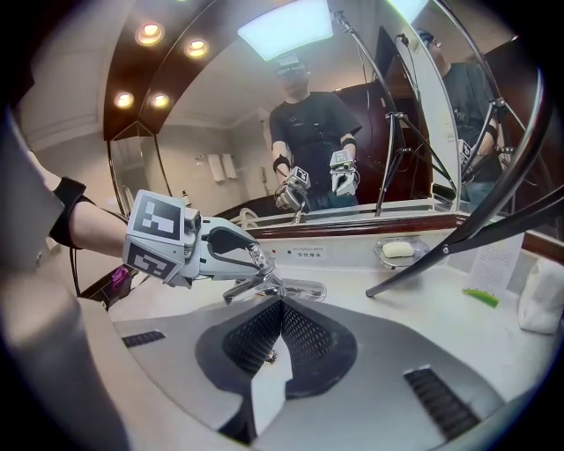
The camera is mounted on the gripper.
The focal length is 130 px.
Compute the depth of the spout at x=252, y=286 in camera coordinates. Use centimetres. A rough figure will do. 26 centimetres
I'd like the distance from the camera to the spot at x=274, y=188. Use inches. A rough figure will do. 75 inches
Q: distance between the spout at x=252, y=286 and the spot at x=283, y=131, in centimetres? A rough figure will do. 89 centimetres
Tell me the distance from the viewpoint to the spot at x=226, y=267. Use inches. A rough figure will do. 7 inches
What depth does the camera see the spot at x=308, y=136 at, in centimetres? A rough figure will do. 71 centimetres
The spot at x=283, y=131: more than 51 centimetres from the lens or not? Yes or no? yes
